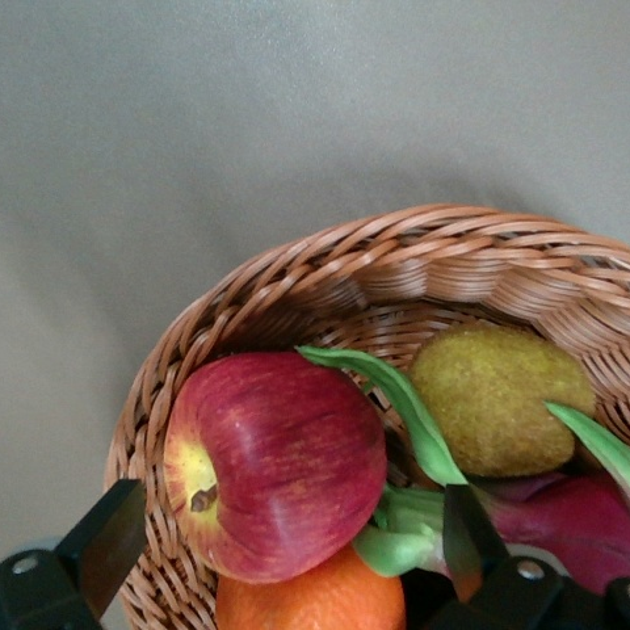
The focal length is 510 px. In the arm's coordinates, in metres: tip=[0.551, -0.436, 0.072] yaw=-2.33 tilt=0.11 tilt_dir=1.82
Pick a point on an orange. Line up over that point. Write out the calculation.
Orange: pixel (311, 592)
Going straight down, the gripper lands at: (295, 512)
Gap right in the picture ≈ 0.004 m
Gap up in the picture ≈ -0.029 m
Picture right, in the arm's axes = (cos(yaw), sin(yaw)) = (cos(-2.33), sin(-2.33)) = (-0.688, -0.725)
Picture up, in the arm's axes = (-sin(yaw), cos(yaw)) = (0.725, -0.688)
Move = gap right × picture right + gap up × picture up = 0.004 × (-0.688, -0.725) + (-0.029) × (0.725, -0.688) = (-0.024, 0.017) m
New position = tip + move = (0.551, -0.436) + (-0.024, 0.017) = (0.527, -0.419) m
Length of the move = √((-0.024)² + 0.017²) = 0.029 m
Lined up already (within 0.02 m)? 0.029 ≥ 0.02, so no
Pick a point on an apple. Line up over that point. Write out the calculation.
Apple: pixel (276, 466)
Going straight down, the gripper lands at: (295, 512)
Gap right in the picture ≈ -0.002 m
Gap up in the picture ≈ 0.027 m
Picture right, in the arm's axes = (cos(yaw), sin(yaw)) = (cos(-2.33), sin(-2.33)) = (-0.688, -0.725)
Picture up, in the arm's axes = (-sin(yaw), cos(yaw)) = (0.725, -0.688)
Move = gap right × picture right + gap up × picture up = -0.002 × (-0.688, -0.725) + 0.027 × (0.725, -0.688) = (0.021, -0.017) m
New position = tip + move = (0.551, -0.436) + (0.021, -0.017) = (0.572, -0.453) m
Length of the move = √(0.021² + (-0.017)²) = 0.027 m
Lined up already (within 0.02 m)? 0.027 ≥ 0.02, so no
